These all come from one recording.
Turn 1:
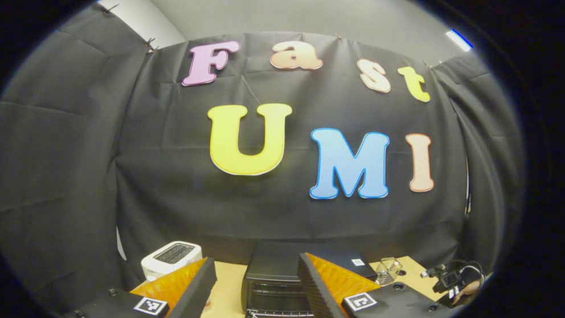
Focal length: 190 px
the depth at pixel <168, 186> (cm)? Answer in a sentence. From where the picture was taken, pixel <168, 186> is about 68.9 centimeters away.
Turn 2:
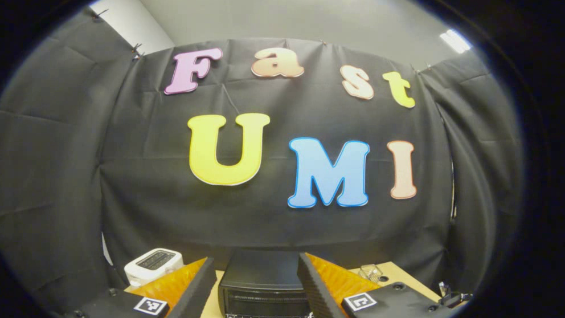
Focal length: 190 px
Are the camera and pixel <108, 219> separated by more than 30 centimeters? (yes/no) Yes.
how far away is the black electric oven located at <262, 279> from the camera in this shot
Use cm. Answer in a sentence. Relative to the camera, the black electric oven located at <262, 279> sits at a depth of 38.0 centimeters.
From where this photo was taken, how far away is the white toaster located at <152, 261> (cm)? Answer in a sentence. The image puts the white toaster located at <152, 261> at a depth of 40.3 centimeters.
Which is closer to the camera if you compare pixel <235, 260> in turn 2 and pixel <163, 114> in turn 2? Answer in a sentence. In the depth comparison of pixel <235, 260> in turn 2 and pixel <163, 114> in turn 2, the closer one is pixel <235, 260> in turn 2.
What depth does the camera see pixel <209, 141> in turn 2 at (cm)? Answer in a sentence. In camera coordinates, pixel <209, 141> in turn 2 has a depth of 74.1 centimeters.
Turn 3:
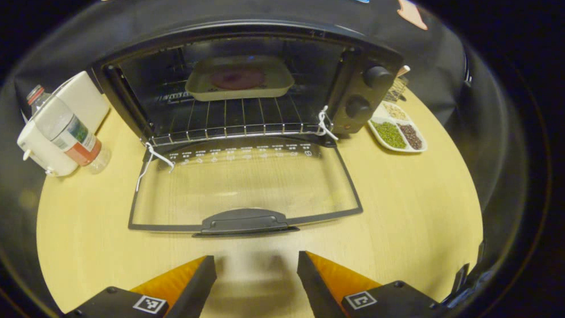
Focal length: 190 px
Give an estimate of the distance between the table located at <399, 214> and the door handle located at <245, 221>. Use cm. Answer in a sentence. The door handle located at <245, 221> lies at a distance from the table located at <399, 214> of about 23.9 centimeters.
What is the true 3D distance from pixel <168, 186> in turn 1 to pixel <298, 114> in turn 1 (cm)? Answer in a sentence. From pixel <168, 186> in turn 1 to pixel <298, 114> in turn 1 it is 68.5 centimeters.
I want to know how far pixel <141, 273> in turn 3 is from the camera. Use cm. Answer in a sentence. The distance from the camera to pixel <141, 273> in turn 3 is 13.2 centimeters.
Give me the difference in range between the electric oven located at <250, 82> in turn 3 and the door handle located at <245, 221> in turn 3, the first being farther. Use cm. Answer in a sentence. The camera's distance to the electric oven located at <250, 82> in turn 3 is greater than its distance to the door handle located at <245, 221> in turn 3 by 10.5 centimeters.
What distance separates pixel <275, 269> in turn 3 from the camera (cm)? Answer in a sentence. The distance between the lens and pixel <275, 269> in turn 3 is 17.3 centimeters.
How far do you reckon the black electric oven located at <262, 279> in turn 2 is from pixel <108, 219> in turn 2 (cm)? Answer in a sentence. Between the black electric oven located at <262, 279> in turn 2 and pixel <108, 219> in turn 2, the distance is 84.6 centimeters.
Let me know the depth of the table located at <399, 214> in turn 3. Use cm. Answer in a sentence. As far as I can tell, the table located at <399, 214> in turn 3 is 23.6 centimeters from the camera.
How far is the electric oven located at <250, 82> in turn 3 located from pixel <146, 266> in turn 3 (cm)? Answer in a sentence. Going straight from the electric oven located at <250, 82> in turn 3 to pixel <146, 266> in turn 3 covers 34.0 centimeters.
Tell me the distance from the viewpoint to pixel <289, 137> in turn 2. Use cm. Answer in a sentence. The distance between the lens and pixel <289, 137> in turn 2 is 78.9 centimeters.
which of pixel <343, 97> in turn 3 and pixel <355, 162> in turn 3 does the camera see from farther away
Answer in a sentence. Of pixel <343, 97> in turn 3 and pixel <355, 162> in turn 3, the one sitting further away is pixel <355, 162> in turn 3.
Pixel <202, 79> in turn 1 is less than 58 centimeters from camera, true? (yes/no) No.
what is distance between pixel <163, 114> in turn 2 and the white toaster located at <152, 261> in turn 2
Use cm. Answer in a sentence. Going straight from pixel <163, 114> in turn 2 to the white toaster located at <152, 261> in turn 2 covers 76.4 centimeters.
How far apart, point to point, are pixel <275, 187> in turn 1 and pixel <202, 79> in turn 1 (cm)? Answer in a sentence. The straight-line distance between pixel <275, 187> in turn 1 and pixel <202, 79> in turn 1 is 73.3 centimeters.
